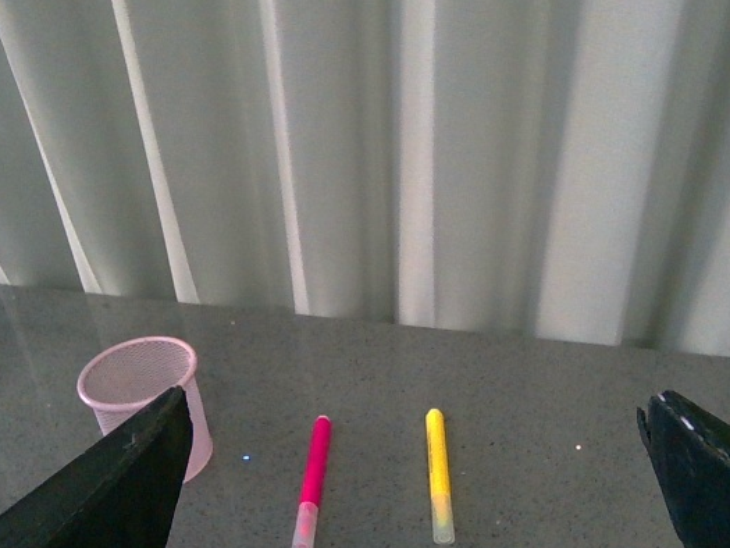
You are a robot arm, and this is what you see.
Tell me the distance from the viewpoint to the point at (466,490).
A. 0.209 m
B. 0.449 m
B
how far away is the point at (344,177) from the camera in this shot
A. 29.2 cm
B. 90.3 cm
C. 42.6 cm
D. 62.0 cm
D
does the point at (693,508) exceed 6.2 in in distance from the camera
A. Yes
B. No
B
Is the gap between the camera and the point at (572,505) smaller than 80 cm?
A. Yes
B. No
A
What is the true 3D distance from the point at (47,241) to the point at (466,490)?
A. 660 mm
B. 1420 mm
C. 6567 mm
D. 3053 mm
A
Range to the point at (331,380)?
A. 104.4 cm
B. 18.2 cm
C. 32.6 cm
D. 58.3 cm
D
